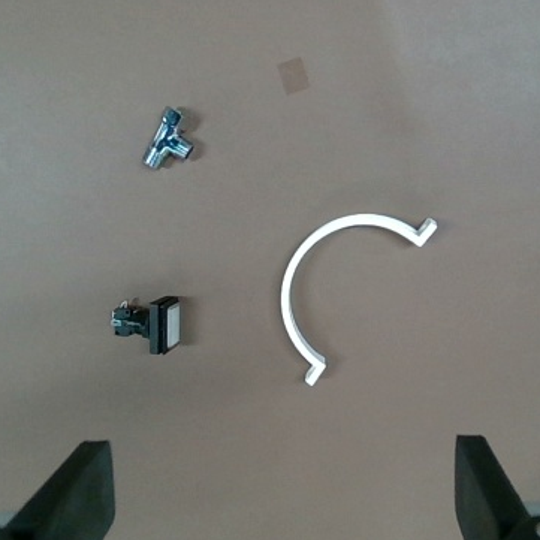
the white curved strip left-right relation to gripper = right
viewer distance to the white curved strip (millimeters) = 546
